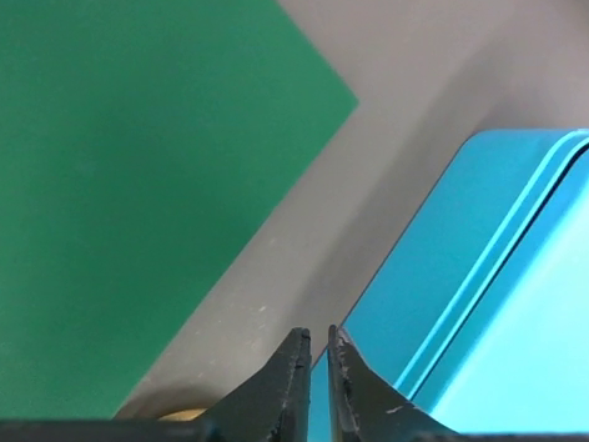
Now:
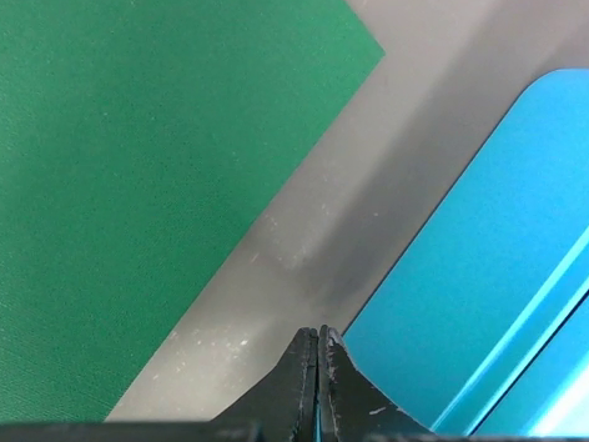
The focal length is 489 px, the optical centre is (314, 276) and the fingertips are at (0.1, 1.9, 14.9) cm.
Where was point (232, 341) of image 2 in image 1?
[260, 315]
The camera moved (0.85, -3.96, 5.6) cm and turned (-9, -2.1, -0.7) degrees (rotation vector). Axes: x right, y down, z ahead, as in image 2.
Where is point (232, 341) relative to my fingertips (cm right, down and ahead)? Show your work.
In image 1: (260, 315)
Lens distortion: small
With the camera's turn undone = (260, 315) rotated by (9, 2.1, 0.7) degrees = (278, 237)
Shift in y = 237 − 341 = -104 px
Pixels from centre = 237 − 276 = -39 px
Depth = (focal length × move down − pixels from centre × move ahead) / shift = (489 × (-3.96) − (-39) × 5.6) / (-104) = (-1936.44 − (-218.4)) / (-104) = -1718.04 / (-104) = 16.5 cm
Right of the camera = (x − centre x) × depth / focal length = (232 − 314) × 16.5 / 489 = -2.8 cm
Down from the camera = (y − centre y) × depth / focal length = (341 − 276) × 16.5 / 489 = 2.2 cm
Offset = (right, down, depth) − fingertips = (-2.8, 2.2, 16.5) − (0.1, 1.9, 14.9) = (-2.9, 0.3, 1.6) cm
Between the fingers? maybe
